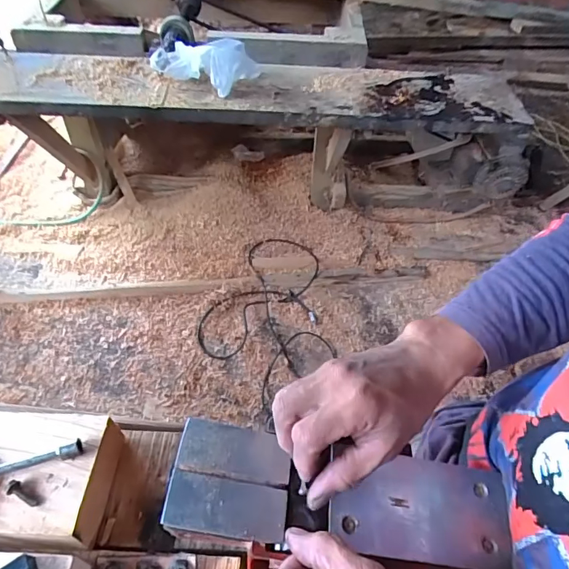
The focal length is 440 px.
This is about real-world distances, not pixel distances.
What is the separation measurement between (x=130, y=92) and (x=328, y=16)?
790mm

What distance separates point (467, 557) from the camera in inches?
12.92

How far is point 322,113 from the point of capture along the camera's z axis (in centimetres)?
114.5

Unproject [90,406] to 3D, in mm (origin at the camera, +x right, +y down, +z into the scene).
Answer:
(-602, 378, 1361)

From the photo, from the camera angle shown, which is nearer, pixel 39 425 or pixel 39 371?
pixel 39 425

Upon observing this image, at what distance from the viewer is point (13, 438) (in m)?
0.370

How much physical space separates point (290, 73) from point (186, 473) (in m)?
1.226

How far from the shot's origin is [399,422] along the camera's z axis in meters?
0.303

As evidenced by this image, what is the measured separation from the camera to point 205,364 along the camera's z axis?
1.471 metres

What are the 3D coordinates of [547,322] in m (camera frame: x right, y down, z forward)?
(0.218, 0.032, 0.361)

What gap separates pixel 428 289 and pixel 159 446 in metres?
1.431

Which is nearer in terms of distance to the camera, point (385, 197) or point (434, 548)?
point (434, 548)

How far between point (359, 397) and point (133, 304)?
1448 millimetres

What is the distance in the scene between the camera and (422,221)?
190.2cm

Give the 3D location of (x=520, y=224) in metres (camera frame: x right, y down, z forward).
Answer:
(1.036, -0.263, 1.916)

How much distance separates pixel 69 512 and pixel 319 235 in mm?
1551

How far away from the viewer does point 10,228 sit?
1831 millimetres

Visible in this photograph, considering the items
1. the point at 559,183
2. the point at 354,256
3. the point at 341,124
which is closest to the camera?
the point at 341,124

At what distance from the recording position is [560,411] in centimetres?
29.6

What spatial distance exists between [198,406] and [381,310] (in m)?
0.735

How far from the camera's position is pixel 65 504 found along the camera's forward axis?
0.337 meters

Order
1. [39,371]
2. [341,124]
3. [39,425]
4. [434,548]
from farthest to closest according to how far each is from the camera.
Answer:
[39,371] → [341,124] → [39,425] → [434,548]

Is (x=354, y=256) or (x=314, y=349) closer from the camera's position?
(x=314, y=349)
